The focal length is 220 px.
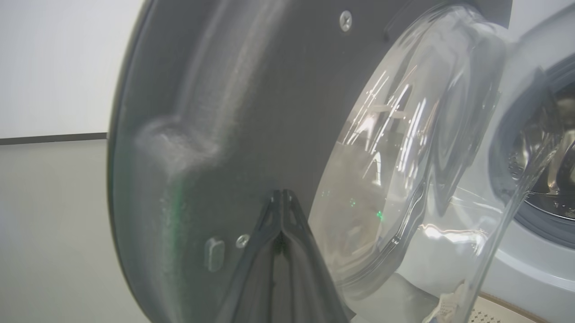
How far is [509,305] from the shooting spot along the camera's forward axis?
403mm

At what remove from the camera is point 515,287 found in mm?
397

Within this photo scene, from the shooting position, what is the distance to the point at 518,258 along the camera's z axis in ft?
1.234

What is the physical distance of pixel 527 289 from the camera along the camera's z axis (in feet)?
1.262
